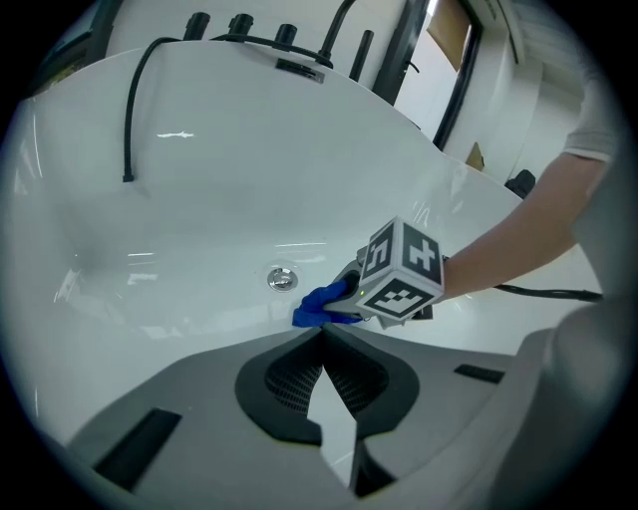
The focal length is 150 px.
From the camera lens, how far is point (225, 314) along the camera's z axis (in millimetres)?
225

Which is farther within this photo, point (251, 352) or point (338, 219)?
point (338, 219)

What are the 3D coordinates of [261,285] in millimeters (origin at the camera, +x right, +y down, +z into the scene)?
(-116, 64, 288)

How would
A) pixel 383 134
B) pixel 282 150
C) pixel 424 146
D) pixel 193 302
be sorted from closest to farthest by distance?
pixel 193 302 < pixel 282 150 < pixel 383 134 < pixel 424 146

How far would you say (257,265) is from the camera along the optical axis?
31.2 centimetres

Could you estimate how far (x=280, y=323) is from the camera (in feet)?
0.835

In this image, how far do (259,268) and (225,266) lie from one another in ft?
0.232

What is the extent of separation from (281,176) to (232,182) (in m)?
0.098

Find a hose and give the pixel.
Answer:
[130,110]

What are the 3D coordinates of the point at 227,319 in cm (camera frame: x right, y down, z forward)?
(-15.5, 11.1, 22.1)

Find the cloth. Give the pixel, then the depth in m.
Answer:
(318, 305), 0.238 m

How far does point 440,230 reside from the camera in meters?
0.493

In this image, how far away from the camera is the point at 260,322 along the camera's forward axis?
0.241 metres

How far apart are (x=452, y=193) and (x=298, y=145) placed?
1.927ft

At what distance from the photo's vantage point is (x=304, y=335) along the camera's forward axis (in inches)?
3.56

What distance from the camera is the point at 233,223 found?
0.291 meters

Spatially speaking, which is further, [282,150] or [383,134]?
[383,134]

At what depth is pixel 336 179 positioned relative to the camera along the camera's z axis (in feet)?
1.129

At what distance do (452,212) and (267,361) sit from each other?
693 millimetres
